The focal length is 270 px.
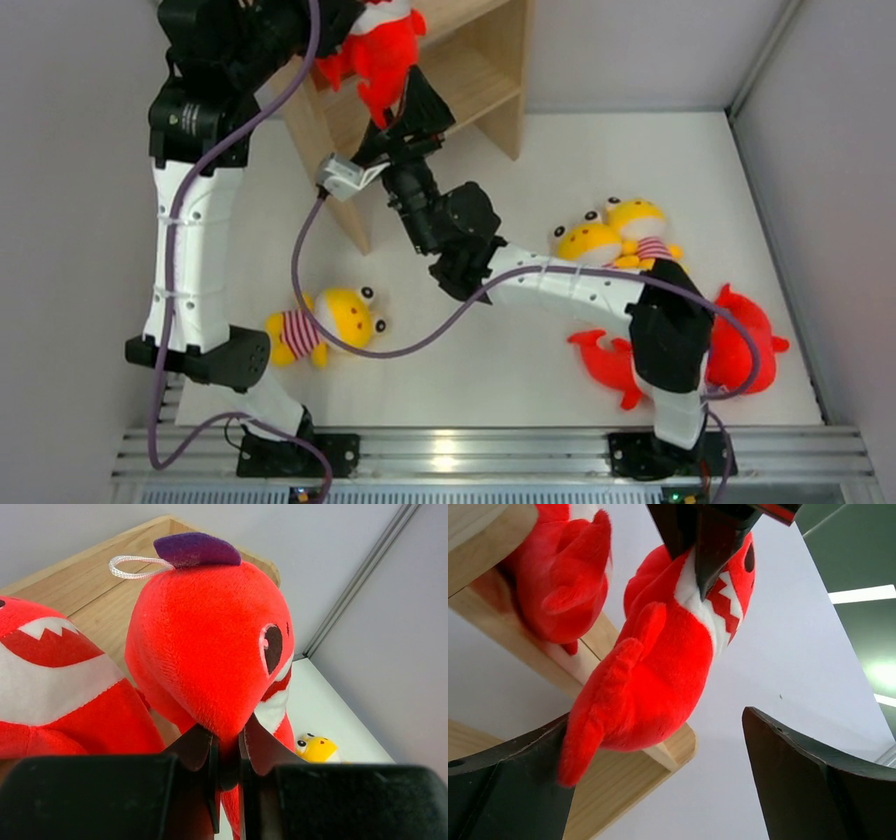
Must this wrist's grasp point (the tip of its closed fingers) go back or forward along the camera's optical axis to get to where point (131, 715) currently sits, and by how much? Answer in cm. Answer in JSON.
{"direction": "forward", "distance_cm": 3.2}

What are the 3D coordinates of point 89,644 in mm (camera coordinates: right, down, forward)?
(-94, -19, 184)

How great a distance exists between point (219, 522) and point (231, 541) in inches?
1.85

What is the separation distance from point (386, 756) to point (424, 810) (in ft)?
3.184

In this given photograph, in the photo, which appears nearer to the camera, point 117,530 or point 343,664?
point 117,530

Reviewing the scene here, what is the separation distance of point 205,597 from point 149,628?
1.02 inches

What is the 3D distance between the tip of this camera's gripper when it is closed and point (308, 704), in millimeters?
794

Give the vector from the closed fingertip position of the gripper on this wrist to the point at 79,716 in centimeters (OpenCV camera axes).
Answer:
(-8.9, 0.7, 1.3)

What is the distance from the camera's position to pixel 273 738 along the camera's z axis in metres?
0.091

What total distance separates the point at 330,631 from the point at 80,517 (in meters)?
0.842

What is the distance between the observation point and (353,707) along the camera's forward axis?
953 millimetres

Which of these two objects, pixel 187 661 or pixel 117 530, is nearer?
pixel 187 661

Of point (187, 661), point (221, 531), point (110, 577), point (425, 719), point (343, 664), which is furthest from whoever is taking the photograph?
point (343, 664)

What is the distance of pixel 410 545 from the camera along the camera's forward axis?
0.709 meters

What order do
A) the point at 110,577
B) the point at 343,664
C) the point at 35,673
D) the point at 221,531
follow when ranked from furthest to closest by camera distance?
the point at 343,664, the point at 221,531, the point at 110,577, the point at 35,673

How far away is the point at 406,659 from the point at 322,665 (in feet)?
0.987

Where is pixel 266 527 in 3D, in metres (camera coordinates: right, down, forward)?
(0.075, -0.281, 0.526)

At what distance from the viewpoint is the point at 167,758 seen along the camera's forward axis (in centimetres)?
3.4

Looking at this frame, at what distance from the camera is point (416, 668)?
30.07 inches

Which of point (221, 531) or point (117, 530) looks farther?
point (221, 531)

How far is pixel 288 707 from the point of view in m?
0.862

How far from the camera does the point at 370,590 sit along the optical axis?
0.824 metres

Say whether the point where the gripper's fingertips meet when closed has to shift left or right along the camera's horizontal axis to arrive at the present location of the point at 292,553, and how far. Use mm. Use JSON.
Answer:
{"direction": "right", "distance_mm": 148}

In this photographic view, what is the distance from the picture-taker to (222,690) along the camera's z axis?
0.350 ft

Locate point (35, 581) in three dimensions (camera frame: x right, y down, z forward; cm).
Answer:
(-17.4, -8.2, 24.6)

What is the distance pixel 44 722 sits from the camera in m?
0.152

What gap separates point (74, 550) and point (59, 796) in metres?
0.440
